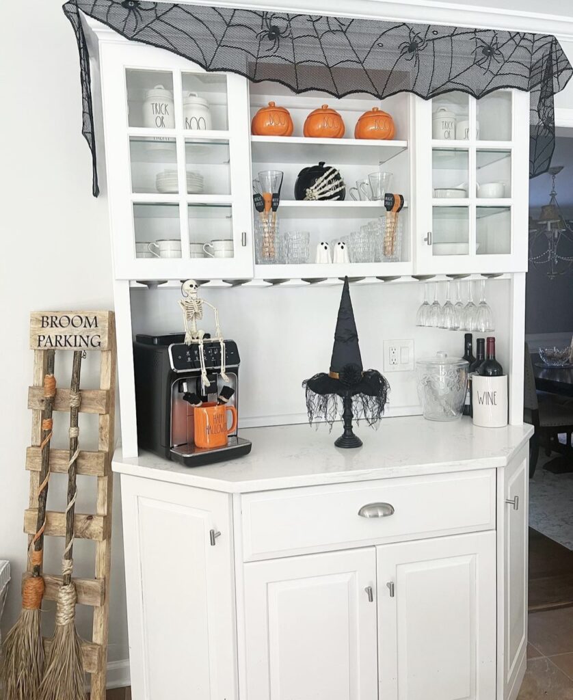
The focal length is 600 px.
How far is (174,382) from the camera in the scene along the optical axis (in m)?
1.88

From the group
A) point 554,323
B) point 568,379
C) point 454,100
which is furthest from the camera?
point 554,323

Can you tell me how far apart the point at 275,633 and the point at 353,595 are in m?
0.26

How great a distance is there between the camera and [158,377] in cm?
191

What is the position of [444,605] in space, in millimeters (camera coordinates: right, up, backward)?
(496, -803, -1882)

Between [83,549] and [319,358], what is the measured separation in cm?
117

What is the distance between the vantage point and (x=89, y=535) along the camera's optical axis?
211 centimetres

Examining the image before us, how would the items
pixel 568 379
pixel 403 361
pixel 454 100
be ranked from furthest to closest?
pixel 568 379, pixel 403 361, pixel 454 100

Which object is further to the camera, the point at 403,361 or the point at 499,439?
the point at 403,361

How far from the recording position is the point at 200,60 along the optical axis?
1812 mm

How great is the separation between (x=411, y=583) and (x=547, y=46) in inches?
73.7

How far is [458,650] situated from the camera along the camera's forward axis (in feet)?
6.26

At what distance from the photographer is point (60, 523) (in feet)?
6.95

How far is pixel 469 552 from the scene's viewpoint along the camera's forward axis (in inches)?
74.7

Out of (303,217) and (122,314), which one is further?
(303,217)

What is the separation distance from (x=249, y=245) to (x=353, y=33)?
753 millimetres

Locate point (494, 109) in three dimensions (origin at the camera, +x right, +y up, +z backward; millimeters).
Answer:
(742, 857, -2133)

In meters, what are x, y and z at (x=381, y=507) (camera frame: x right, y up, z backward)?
(0.29, -0.48, -1.81)

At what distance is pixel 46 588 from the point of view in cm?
212

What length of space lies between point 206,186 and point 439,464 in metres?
1.14

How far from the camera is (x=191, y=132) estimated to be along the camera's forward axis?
6.14 feet

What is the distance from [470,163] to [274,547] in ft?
4.78

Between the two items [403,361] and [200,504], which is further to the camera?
[403,361]
